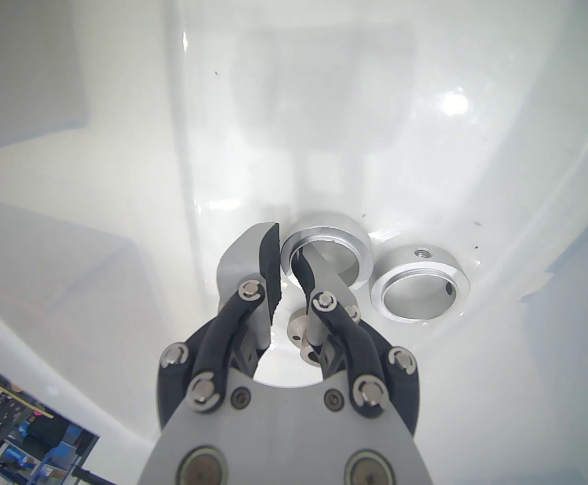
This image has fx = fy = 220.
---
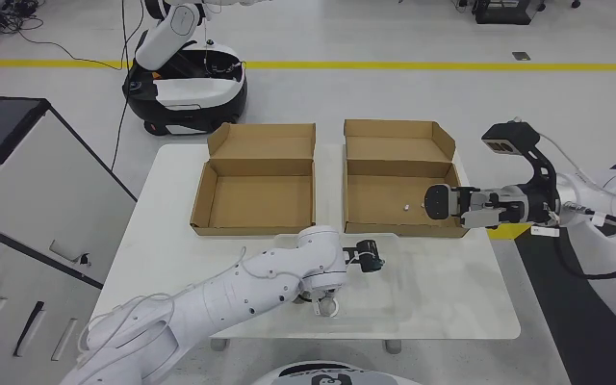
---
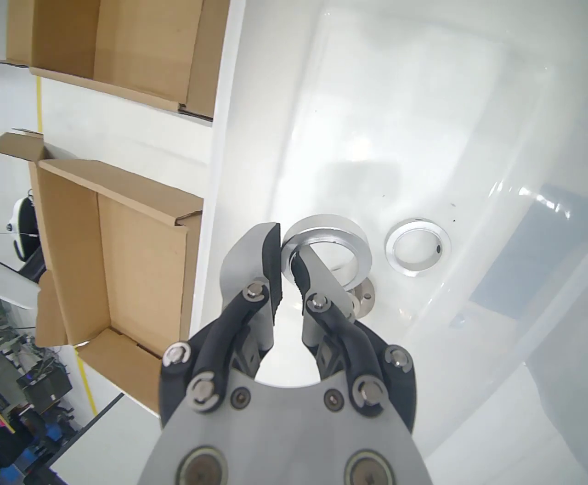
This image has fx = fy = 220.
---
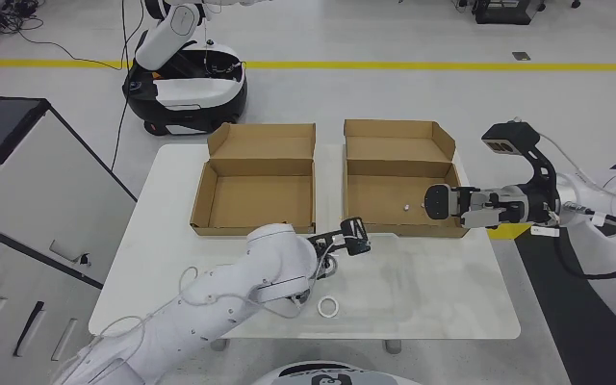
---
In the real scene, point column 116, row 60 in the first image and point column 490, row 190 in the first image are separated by 18 centimetres, point to point.
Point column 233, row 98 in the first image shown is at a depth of 9 centimetres.
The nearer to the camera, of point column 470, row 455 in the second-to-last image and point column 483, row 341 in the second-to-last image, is point column 483, row 341 in the second-to-last image.
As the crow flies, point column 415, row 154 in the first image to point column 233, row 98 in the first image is 8 centimetres.
